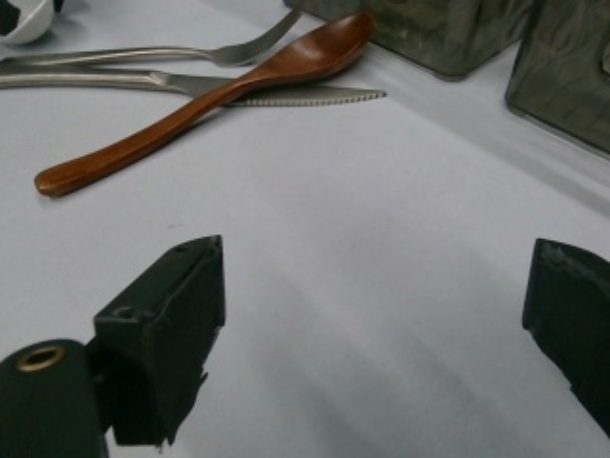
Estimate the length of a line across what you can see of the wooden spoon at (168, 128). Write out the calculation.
Real size ≈ 17.6 cm
Opposite edges: (43, 191), (370, 28)
Size in the image = √((370 - 43)² + (191 - 28)²) = 365 px
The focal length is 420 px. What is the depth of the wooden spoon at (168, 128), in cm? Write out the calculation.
Depth = focal length · real size / size in the image = 420 · 17.6 / 365 = 20.3 cm
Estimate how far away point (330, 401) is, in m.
0.119
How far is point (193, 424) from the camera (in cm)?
11.8
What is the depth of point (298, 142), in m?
0.192
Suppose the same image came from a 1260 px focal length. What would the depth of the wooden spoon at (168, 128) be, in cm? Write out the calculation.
Depth = focal length · real size / size in the image = 1260 · 17.6 / 365 = 60.8 cm
